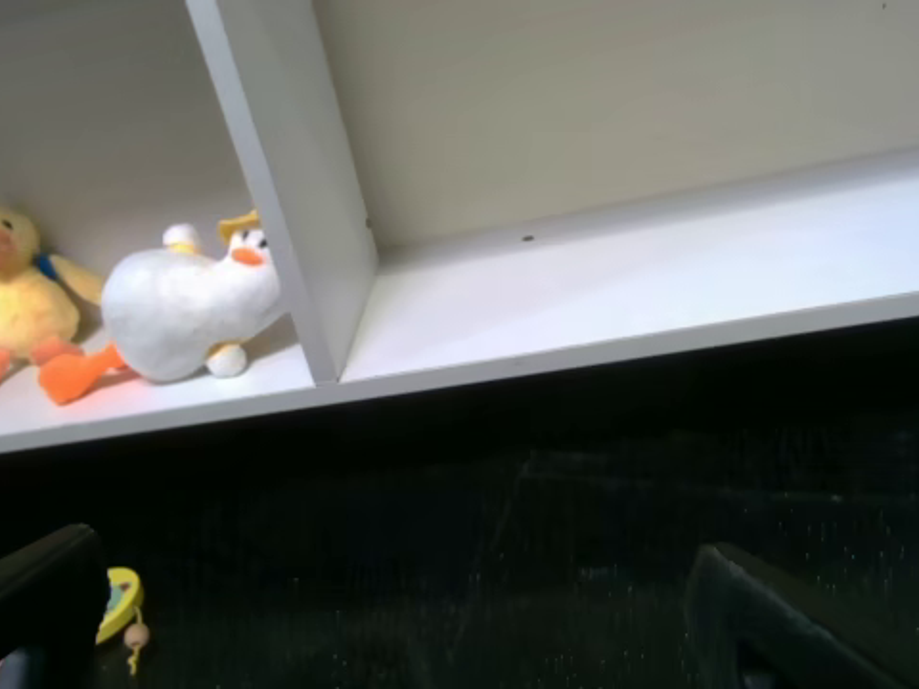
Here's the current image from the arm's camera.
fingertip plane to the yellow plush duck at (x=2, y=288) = 32 cm
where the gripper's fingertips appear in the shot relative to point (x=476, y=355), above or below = Below
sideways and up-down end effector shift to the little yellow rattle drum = 15 cm left and 20 cm down
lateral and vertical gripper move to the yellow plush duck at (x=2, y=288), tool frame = 28 cm left and 9 cm down
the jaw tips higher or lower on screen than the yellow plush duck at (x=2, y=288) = Lower
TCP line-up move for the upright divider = 6 cm left and 1 cm up
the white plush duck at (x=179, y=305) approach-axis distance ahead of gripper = 24 cm
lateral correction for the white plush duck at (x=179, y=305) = Left
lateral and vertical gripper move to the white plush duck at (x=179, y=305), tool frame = 13 cm left and 7 cm down
